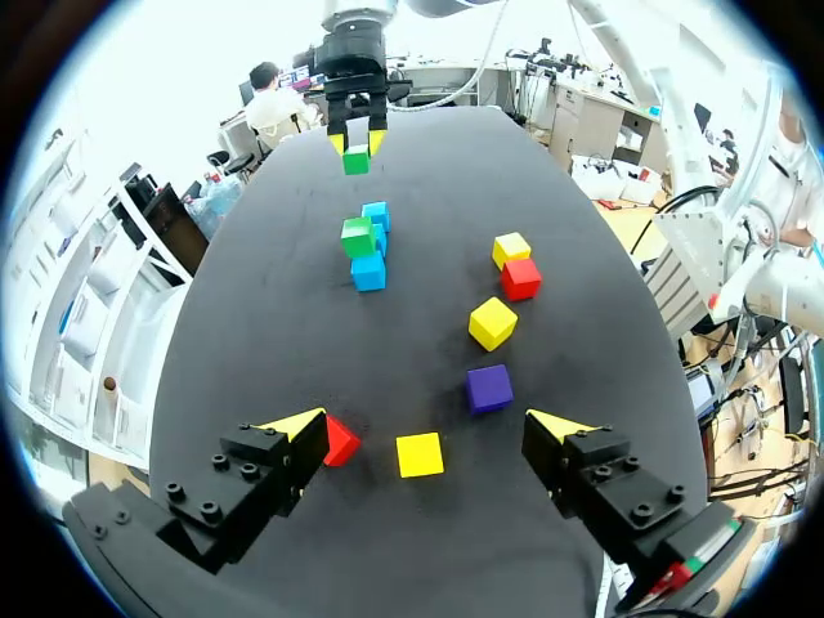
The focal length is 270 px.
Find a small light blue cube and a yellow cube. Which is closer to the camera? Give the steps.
Small light blue cube: pixel (367, 269), depth ~ 26.5 cm
Yellow cube: pixel (493, 321), depth ~ 22.4 cm
Compare the depths: 22.4 < 26.5
Answer: yellow cube
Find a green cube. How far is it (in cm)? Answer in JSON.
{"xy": [355, 234], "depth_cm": 25.1}
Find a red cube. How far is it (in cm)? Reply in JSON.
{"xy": [519, 277], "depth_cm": 24.7}
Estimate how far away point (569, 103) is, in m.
1.29
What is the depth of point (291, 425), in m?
0.09
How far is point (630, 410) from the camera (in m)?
0.19
